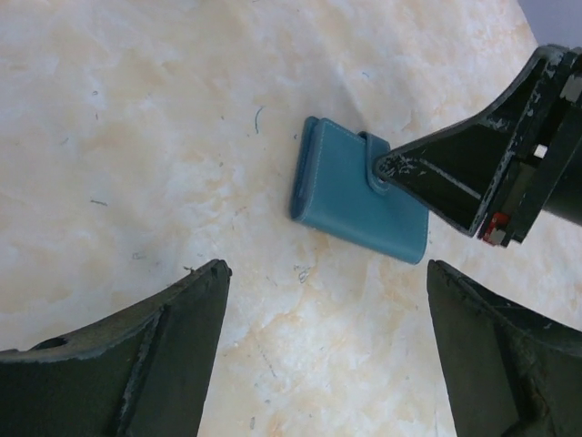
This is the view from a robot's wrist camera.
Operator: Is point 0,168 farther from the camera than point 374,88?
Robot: Nope
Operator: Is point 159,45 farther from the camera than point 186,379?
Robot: Yep
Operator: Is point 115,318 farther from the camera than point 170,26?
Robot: Nope
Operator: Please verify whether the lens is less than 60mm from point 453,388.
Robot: Nope
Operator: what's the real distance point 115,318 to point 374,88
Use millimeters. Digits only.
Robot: 268
